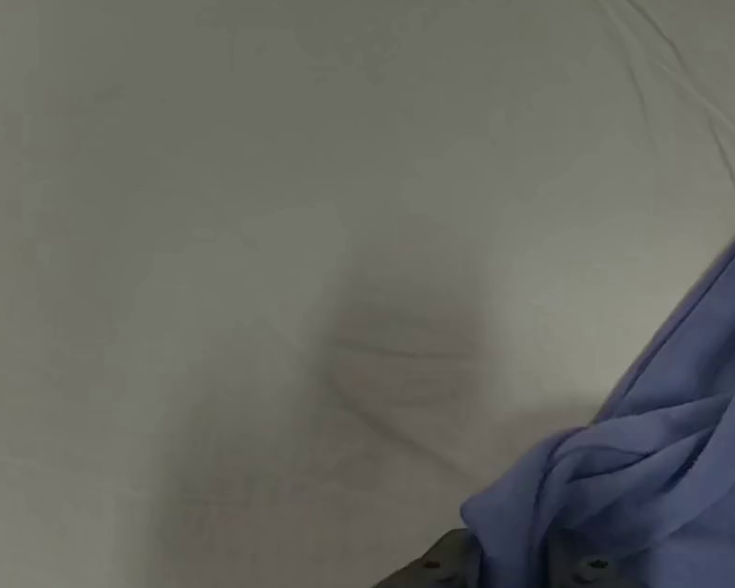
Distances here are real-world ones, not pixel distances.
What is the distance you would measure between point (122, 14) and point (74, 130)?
0.11 meters

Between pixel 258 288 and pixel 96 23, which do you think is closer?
pixel 258 288

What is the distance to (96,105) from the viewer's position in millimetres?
230

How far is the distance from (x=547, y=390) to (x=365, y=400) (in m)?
0.05

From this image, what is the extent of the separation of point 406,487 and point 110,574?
0.280 feet

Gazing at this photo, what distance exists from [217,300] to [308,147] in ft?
0.23

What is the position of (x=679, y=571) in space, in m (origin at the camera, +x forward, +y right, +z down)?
(0.105, 0.074, 0.071)

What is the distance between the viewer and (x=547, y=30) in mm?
244

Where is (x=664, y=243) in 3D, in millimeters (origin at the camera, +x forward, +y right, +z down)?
(166, 103, -19)

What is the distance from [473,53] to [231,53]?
0.12 m

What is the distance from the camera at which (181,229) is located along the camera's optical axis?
0.18 m

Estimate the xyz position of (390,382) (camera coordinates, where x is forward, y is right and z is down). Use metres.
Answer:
(0.147, 0.006, 0.024)

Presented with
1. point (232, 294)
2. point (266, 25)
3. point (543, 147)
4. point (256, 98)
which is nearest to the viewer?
point (232, 294)

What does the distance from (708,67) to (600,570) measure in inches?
10.61

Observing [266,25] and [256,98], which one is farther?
[266,25]

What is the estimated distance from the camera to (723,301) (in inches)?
5.90

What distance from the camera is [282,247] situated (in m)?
0.17

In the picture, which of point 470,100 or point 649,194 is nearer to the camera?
point 649,194

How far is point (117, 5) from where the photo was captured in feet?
0.95

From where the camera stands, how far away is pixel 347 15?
0.837 feet

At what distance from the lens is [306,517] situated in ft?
0.42

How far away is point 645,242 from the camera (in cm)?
16.7

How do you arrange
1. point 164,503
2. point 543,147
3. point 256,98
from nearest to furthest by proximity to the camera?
point 164,503 → point 543,147 → point 256,98
